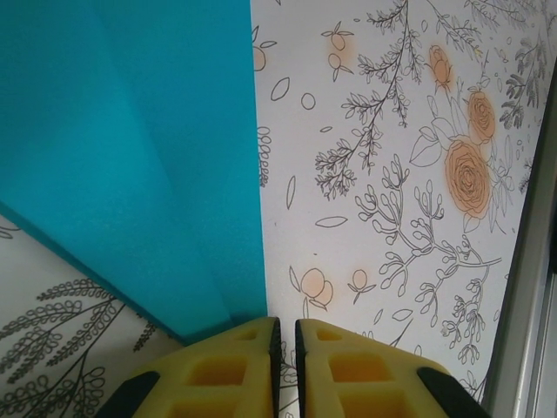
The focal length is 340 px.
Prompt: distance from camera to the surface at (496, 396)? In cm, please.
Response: Its depth is about 16.9 cm.

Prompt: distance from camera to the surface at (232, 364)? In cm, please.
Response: Its depth is about 7.0 cm.

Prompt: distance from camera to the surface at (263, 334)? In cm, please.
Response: Its depth is about 7.9 cm.

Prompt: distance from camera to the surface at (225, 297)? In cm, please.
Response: Its depth is about 8.7 cm.

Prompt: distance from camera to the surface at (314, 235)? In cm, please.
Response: Its depth is about 11.1 cm.

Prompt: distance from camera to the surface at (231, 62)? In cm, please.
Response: Its depth is about 9.5 cm.

